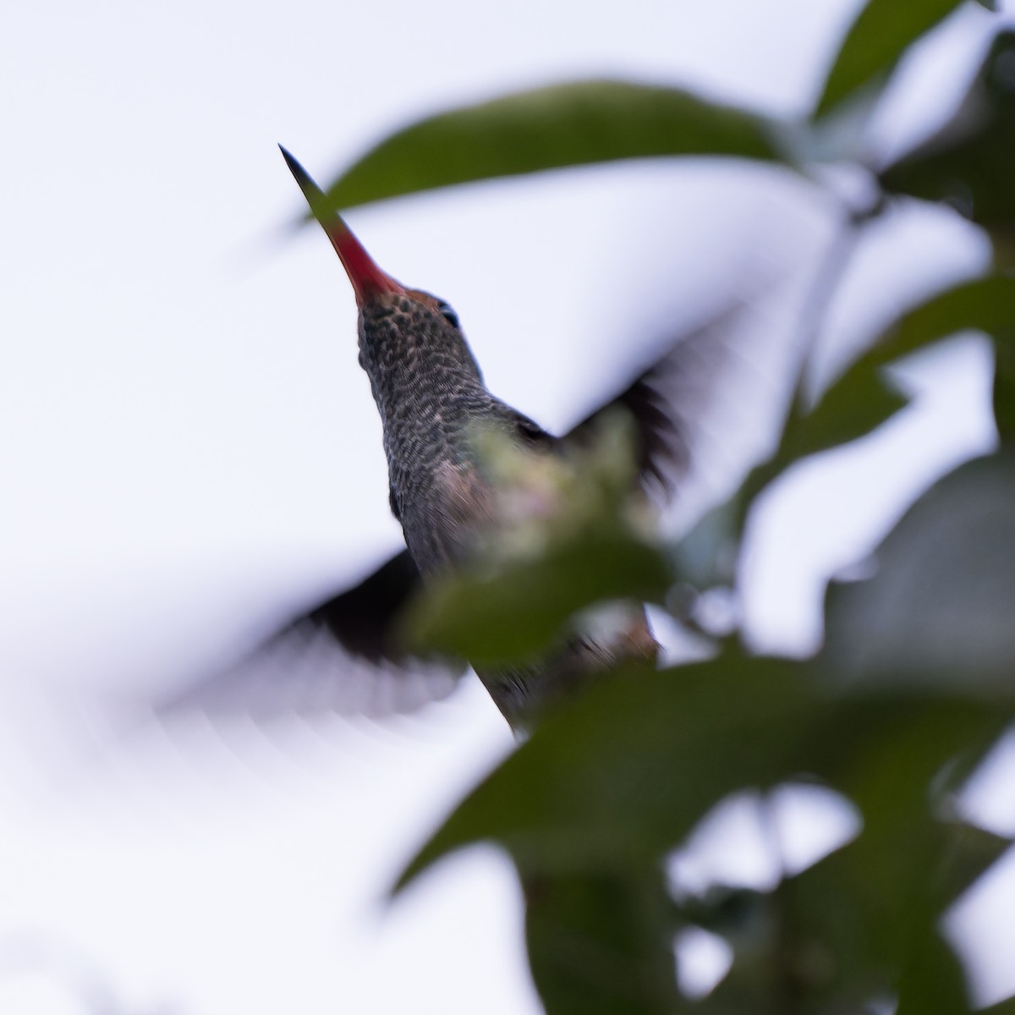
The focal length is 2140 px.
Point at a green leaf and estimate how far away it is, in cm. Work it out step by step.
Position in the image: (554, 137)
Endpoints: (331, 186), (770, 121)
Apparent span = √((770 - 331)² + (186 - 121)²) = 444 px
Physical span ≈ 5.3 cm
Distance = focal length · physical span / apparent span = 2140 · 5.3 / 444 = 25.5 cm
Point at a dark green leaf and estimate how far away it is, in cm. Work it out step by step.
Position in the image: (696, 760)
Endpoints: (404, 874), (1001, 691)
Apparent span = √((1001 - 404)² + (874 - 691)²) = 624 px
Physical span ≈ 6.6 cm
Distance = focal length · physical span / apparent span = 2140 · 6.6 / 624 = 22.6 cm
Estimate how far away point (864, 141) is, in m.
0.25
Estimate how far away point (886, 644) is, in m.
0.22
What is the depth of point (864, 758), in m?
0.23
